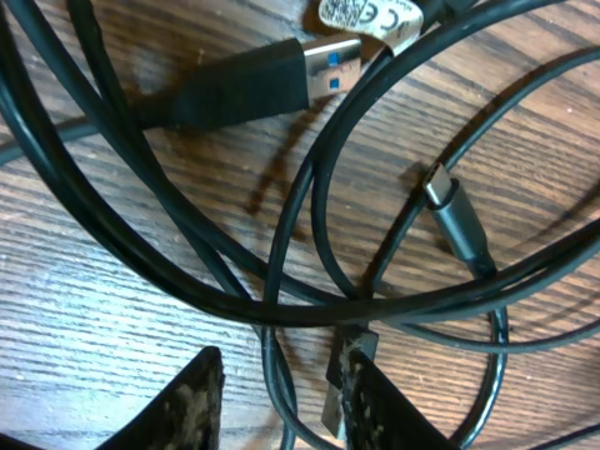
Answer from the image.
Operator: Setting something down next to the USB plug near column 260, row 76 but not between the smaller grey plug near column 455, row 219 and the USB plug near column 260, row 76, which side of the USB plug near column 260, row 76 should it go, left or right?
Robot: Left.
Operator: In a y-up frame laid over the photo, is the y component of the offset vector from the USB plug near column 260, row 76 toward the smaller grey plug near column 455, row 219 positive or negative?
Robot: Negative.
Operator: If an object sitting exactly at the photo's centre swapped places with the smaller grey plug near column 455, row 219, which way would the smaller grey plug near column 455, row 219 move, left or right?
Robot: Left.
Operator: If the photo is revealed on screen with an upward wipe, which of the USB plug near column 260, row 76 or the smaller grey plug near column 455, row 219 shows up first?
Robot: The smaller grey plug.
